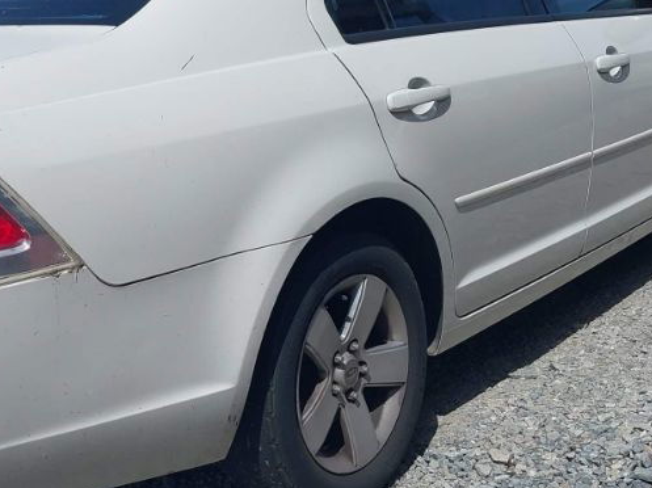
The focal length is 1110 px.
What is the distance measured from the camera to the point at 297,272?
274cm

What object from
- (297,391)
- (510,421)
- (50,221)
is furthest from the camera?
(510,421)

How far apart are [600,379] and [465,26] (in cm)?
127

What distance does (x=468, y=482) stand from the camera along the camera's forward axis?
125 inches

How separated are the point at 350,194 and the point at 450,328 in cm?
76

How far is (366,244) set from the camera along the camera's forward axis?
2939 mm

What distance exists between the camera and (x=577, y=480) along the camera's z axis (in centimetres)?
314

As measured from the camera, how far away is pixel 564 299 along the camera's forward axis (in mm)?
4730

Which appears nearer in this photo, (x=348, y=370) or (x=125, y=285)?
(x=125, y=285)

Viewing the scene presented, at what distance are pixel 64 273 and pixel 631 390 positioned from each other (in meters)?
2.17

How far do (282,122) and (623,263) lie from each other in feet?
9.60

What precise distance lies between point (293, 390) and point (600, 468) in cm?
99

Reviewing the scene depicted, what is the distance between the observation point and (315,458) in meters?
2.84

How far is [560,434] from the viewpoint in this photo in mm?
3427

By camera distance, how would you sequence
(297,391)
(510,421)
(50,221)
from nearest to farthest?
(50,221)
(297,391)
(510,421)

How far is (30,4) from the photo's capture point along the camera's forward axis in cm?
282

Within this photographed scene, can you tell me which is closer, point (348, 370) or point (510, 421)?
point (348, 370)

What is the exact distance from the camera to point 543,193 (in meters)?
3.69

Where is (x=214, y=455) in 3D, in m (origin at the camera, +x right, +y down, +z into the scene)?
(-0.26, 0.50, 2.62)

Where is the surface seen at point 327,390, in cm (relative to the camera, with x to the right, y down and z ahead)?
(0, 38, 289)

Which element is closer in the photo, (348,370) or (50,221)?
(50,221)

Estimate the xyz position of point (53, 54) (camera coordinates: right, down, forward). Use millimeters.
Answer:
(-592, -413, 2361)

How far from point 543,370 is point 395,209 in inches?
46.6
